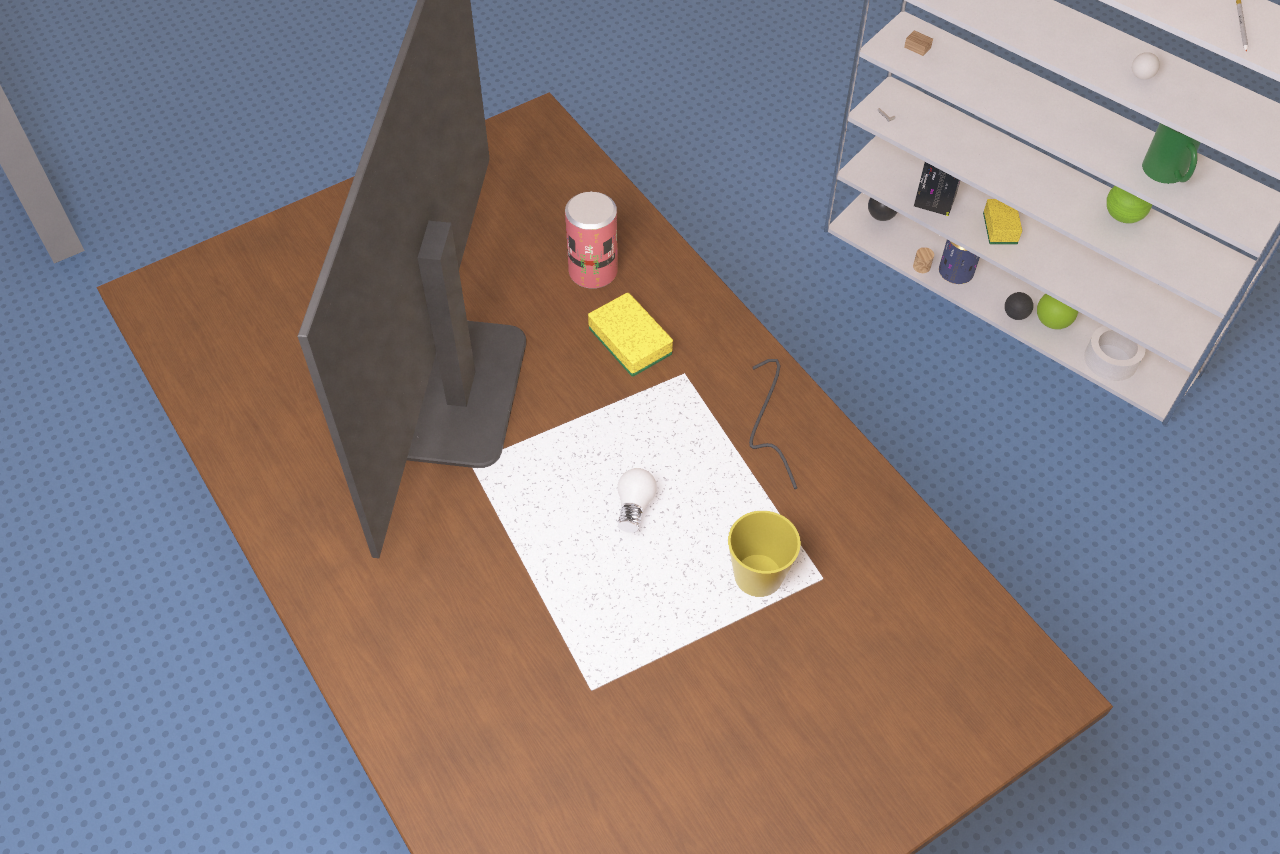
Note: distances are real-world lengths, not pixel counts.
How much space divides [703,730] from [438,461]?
0.46 meters

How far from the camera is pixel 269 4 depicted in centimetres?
323.4

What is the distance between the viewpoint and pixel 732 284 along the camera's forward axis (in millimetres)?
2719

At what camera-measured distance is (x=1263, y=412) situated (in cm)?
253.9

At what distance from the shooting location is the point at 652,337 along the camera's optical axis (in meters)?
1.66

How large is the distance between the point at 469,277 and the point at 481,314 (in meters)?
0.07

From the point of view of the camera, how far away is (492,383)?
5.369ft

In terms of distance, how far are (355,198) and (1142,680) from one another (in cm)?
165.9

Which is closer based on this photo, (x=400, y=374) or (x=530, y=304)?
(x=400, y=374)

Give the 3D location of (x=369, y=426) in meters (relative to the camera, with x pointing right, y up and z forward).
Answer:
(-0.267, 0.000, 1.286)

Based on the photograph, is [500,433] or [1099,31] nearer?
[500,433]

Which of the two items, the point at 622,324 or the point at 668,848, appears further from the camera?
the point at 622,324

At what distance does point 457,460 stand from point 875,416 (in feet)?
3.86

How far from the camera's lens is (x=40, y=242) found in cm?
277.6

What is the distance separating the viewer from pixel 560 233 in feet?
5.91

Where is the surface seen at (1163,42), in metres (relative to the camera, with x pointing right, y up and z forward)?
(1.275, 0.937, 3.169)

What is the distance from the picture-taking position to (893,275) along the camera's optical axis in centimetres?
273.6
